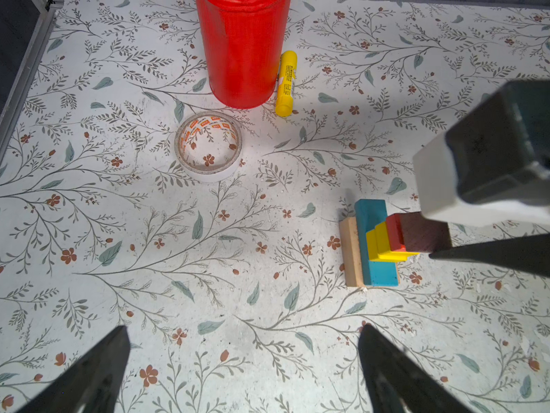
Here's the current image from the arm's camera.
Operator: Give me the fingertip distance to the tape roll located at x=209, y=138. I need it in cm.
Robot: roughly 28.8cm
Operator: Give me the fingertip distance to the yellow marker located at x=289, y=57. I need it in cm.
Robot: roughly 37.7cm
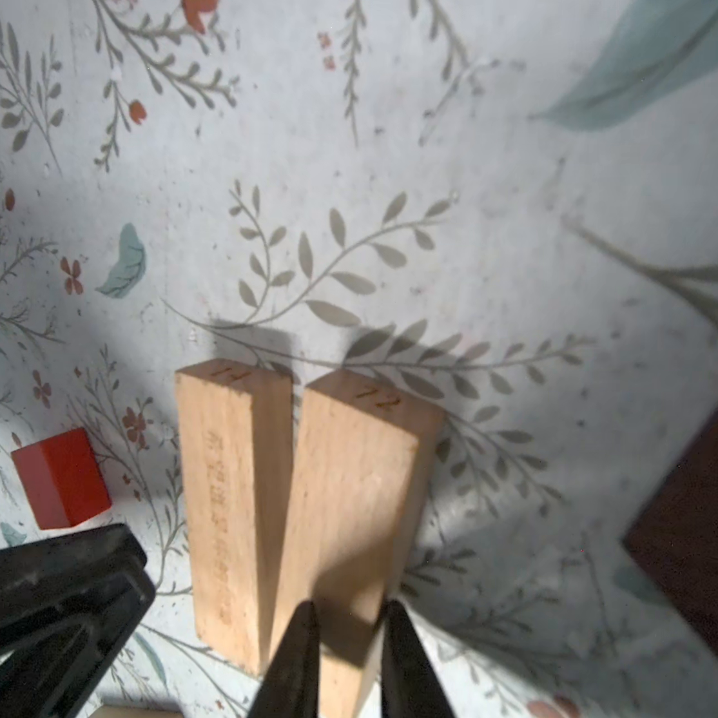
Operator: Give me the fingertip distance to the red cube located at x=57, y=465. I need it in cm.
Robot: roughly 11.6cm
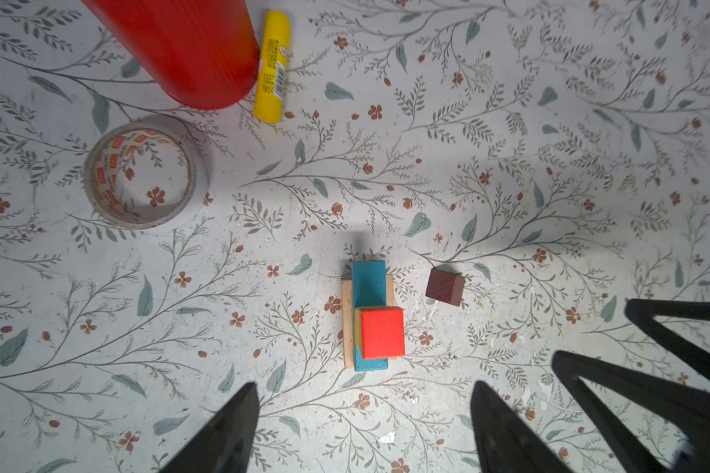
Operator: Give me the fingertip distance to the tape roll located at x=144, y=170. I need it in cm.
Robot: roughly 29.5cm
